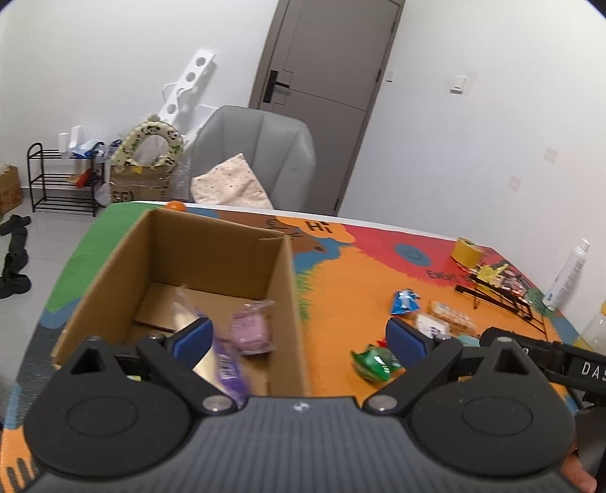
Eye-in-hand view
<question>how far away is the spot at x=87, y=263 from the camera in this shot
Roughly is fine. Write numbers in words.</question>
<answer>thirty centimetres</answer>
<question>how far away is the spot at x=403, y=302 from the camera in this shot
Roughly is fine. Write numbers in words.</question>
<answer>thirty-nine centimetres</answer>
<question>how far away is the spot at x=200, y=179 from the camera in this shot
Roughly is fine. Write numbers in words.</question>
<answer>ninety-three centimetres</answer>
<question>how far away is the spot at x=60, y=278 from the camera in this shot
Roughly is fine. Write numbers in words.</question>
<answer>twenty-six centimetres</answer>
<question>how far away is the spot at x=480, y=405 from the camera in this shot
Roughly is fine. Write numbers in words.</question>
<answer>five centimetres</answer>
